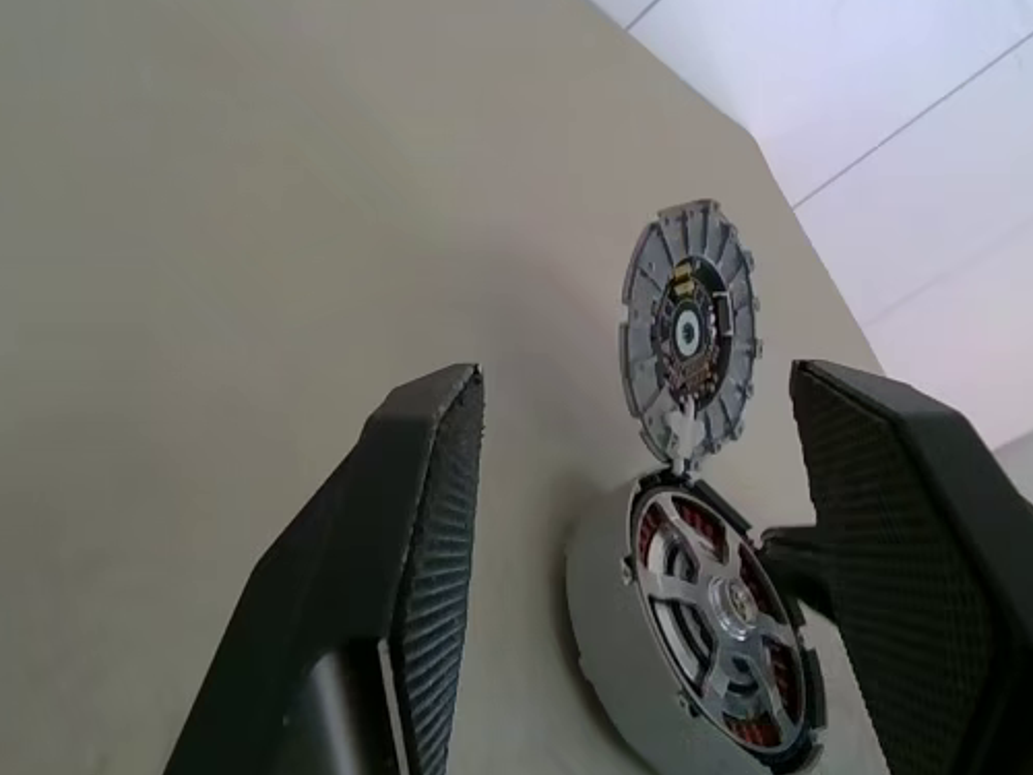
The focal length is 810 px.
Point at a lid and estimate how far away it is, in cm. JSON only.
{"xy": [693, 344], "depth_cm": 27.1}
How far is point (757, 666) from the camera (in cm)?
22.9
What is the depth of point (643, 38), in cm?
69.1
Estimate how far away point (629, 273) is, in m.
0.243
